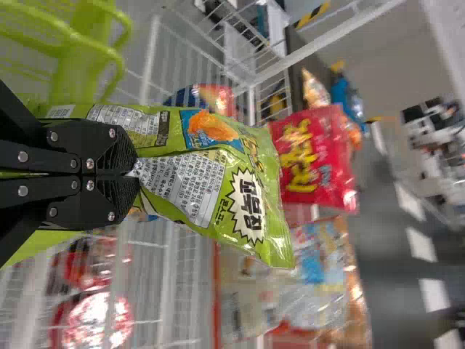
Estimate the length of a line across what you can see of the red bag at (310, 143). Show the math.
Physical size ≈ 15.4 cm
Edges: (305, 110), (321, 205)
Size in pixels = √((321 - 305)² + (205 - 110)²) = 96 px
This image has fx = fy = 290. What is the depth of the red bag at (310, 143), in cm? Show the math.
Distance = focal length · physical size / size in pixels = 290 · 15.4 / 96 = 46.5 cm
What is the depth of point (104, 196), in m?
0.139
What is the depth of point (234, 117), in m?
0.591
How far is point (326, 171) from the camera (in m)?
0.412
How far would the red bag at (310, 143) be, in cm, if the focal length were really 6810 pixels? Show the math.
Distance = focal length · physical size / size in pixels = 6810 · 15.4 / 96 = 1092.4 cm
